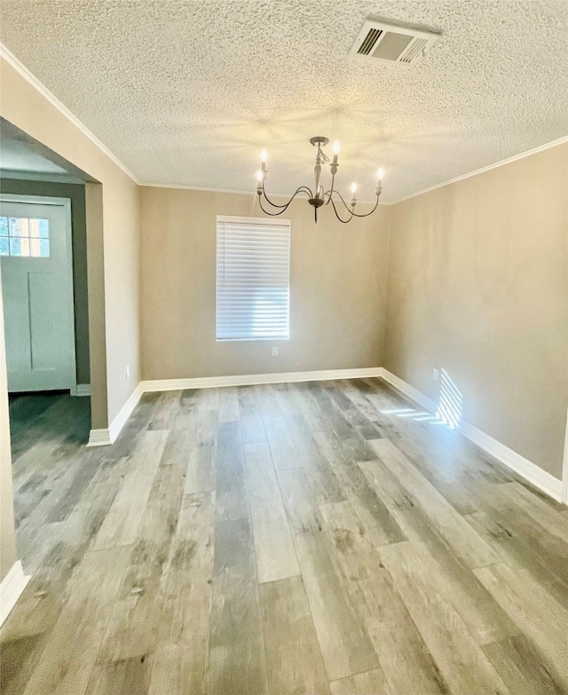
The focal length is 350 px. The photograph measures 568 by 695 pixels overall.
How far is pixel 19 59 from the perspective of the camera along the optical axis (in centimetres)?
154

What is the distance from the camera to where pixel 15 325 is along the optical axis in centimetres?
383

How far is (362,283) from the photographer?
4617 mm

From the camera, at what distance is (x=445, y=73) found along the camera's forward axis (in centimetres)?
157

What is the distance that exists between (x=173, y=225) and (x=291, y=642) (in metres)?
3.88

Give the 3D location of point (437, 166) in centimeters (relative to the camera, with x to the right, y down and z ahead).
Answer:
(127, -150, 290)

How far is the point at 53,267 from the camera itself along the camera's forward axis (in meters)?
3.83

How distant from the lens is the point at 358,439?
3.07 m

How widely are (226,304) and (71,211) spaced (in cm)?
193

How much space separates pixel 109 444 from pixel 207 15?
9.31 ft

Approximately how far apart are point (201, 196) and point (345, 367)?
2796 mm

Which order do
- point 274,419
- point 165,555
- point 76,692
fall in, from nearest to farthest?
point 76,692 → point 165,555 → point 274,419

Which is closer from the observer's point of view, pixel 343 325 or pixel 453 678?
pixel 453 678

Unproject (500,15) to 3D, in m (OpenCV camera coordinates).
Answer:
(0.75, -1.15, 1.21)

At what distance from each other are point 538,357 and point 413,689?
2.16 metres

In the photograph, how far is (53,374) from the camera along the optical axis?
13.1 feet

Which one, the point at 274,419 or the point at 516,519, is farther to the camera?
the point at 274,419

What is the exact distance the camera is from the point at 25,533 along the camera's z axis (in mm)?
1903

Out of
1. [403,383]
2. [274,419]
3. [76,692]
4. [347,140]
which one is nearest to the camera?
[76,692]

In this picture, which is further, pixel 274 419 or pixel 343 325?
pixel 343 325

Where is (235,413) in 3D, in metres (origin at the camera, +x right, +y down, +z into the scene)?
(-0.50, 0.68, 3.60)

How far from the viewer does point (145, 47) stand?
1.44 metres

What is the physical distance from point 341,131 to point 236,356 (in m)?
2.81
